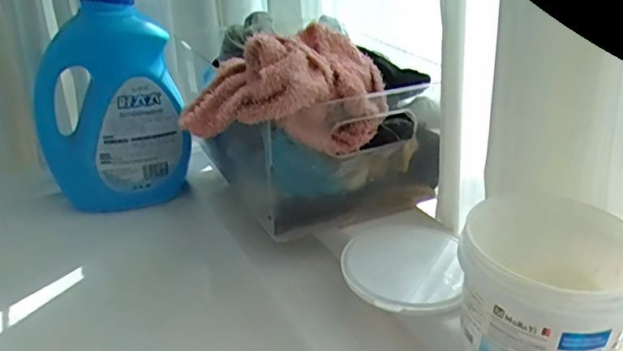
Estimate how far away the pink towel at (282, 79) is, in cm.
50.3
